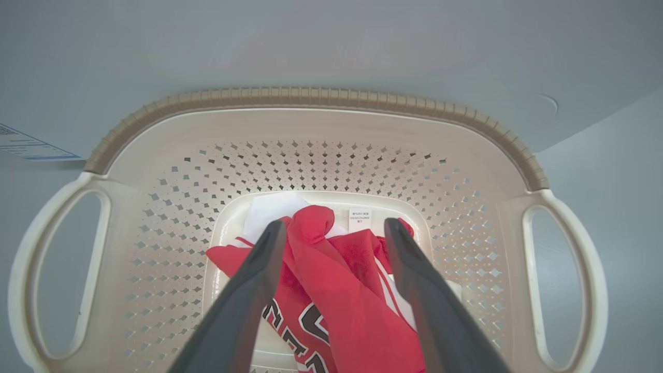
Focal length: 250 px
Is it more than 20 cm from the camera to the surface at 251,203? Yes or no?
Yes
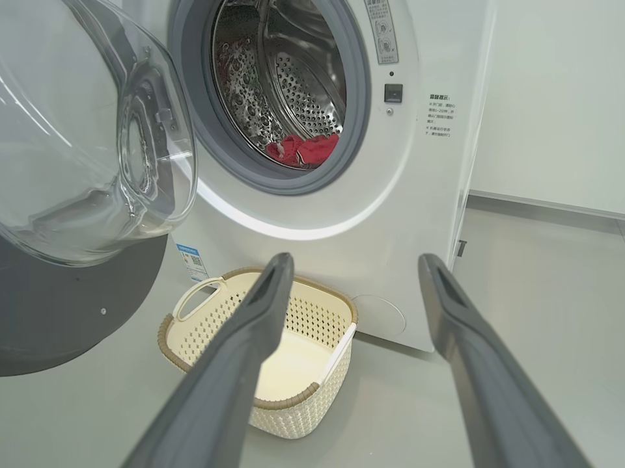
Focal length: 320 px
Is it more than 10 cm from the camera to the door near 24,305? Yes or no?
Yes
